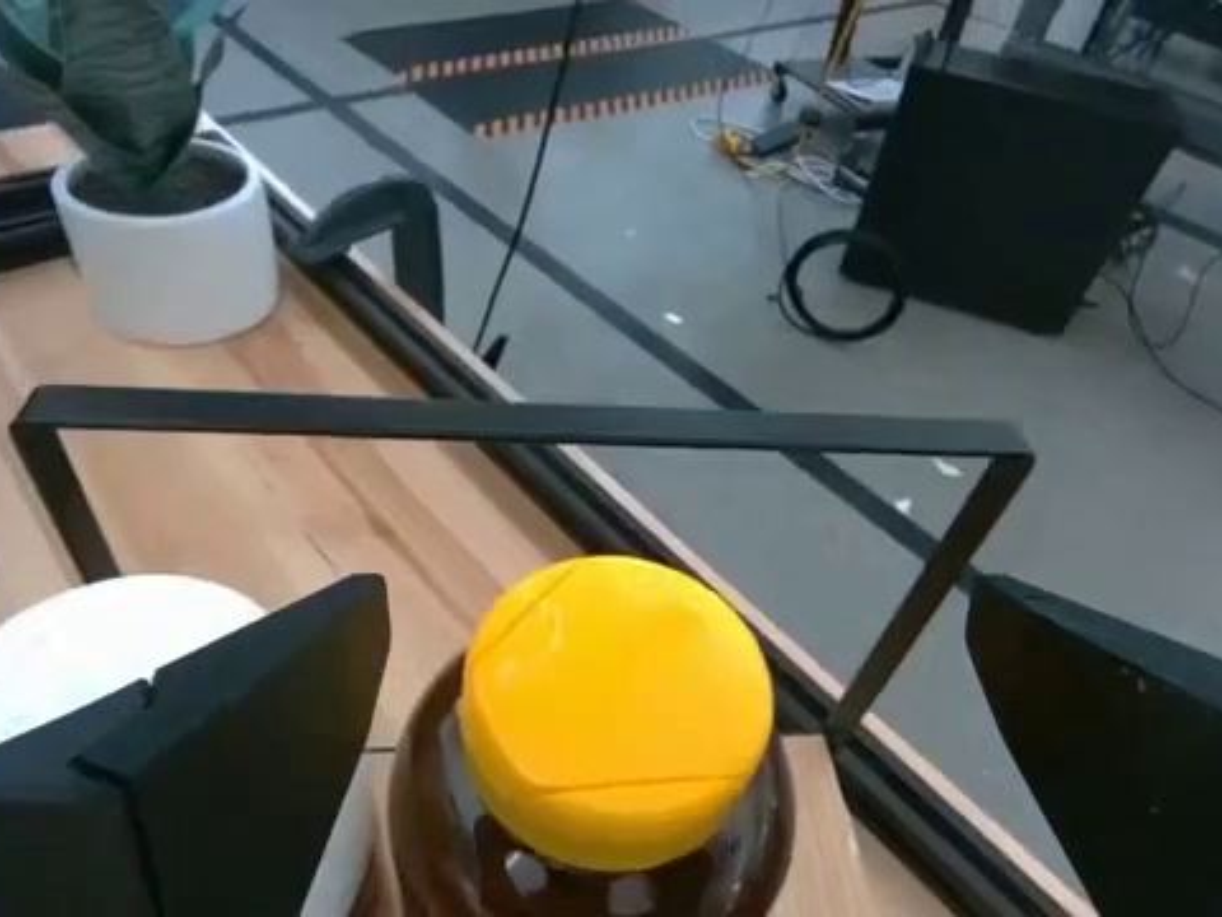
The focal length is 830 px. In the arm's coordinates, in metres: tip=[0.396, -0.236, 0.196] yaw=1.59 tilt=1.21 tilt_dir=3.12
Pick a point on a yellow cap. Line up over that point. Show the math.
Yellow cap: pixel (617, 701)
Where the gripper would land: (671, 679)
Offset right in the image ≈ -0.008 m
Offset up in the image ≈ -0.003 m
Image right, in the arm's axes = (cos(yaw), sin(yaw)) = (cos(1.59), sin(1.59)) = (-0.019, 1.000)
Image up, in the arm's axes = (-sin(yaw), cos(yaw)) = (-1.000, -0.019)
Move = offset right * image right + offset up * image up = -0.008 * (-0.019, 1.000) + (-0.003) * (-1.000, -0.019) = (0.003, -0.008) m
Target = tip + move = (0.396, -0.236) + (0.003, -0.008) = (0.399, -0.244) m
Length of the move = sqrt(0.003^2 + (-0.008)^2) = 0.009 m
Already lined up (within 0.02 m)? 0.009 < 0.02, so yes
